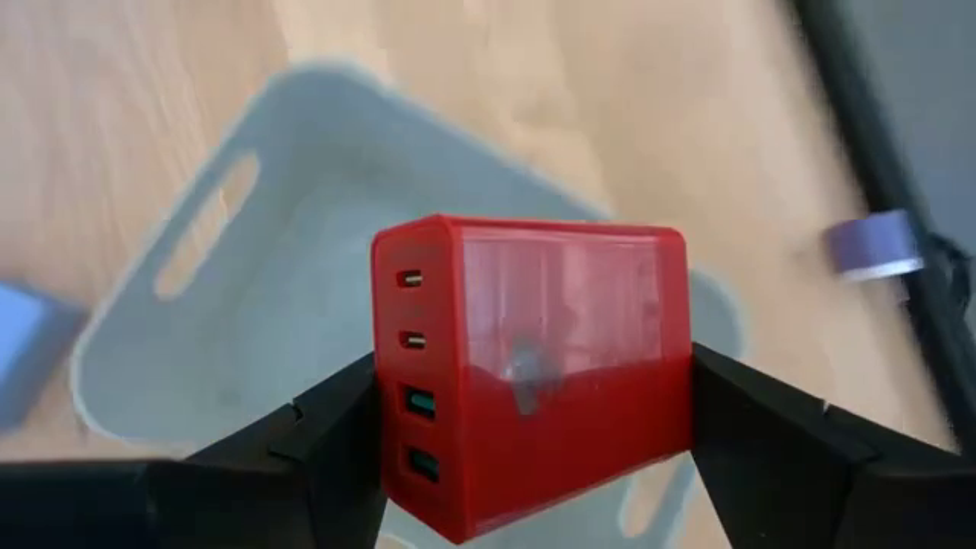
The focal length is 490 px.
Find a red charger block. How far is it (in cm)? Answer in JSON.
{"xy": [534, 325], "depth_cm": 7.7}
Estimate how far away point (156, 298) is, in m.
0.22
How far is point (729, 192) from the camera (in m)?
0.28
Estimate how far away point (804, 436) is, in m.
0.07
